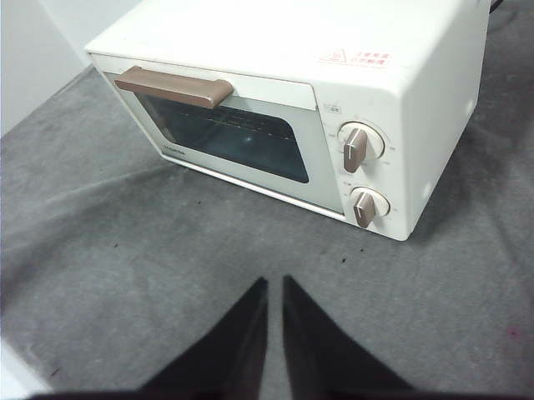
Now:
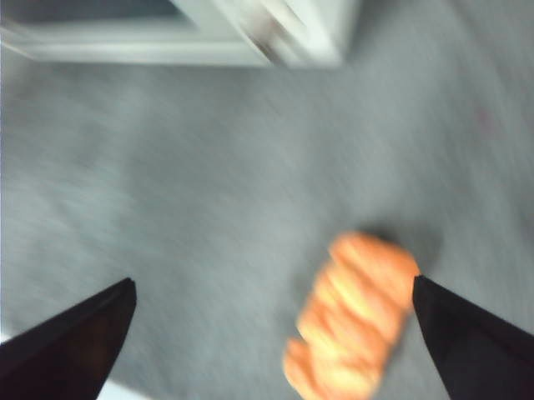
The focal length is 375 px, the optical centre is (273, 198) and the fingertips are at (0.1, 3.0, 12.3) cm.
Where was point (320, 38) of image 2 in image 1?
[400, 223]
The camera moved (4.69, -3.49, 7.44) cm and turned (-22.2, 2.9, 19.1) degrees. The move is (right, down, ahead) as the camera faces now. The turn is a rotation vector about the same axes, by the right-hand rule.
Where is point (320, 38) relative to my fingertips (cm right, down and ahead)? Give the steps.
Same point in image 1: (400, 223)
Lens distortion: small
Without the rotation = (400, 223) rotated by (22.2, -2.9, -19.1) degrees = (364, 33)
Disparity in x = 364 - 320 = 44 px
Pixels from centre = 364 - 273 = 91 px
Depth = (focal length * move right - pixels from centre * move ahead) / disparity = (375 * 4.69 - 91 * 7.44) / 44 = (1758.75 - 677.04) / 44 = 1081.71 / 44 = 24.6 cm
Right of the camera = (x - centre x) * depth / focal length = (320 - 273) * 24.6 / 375 = 3.1 cm
Down from the camera = (y - centre y) * depth / focal length = (38 - 198) * 24.6 / 375 = -10.5 cm
Offset = (right, down, depth) - fingertips = (3.1, -10.5, 24.6) - (0.1, 3.0, 12.3) = (3.0, -13.5, 12.3) cm
Is that point where the fingertips would close? no
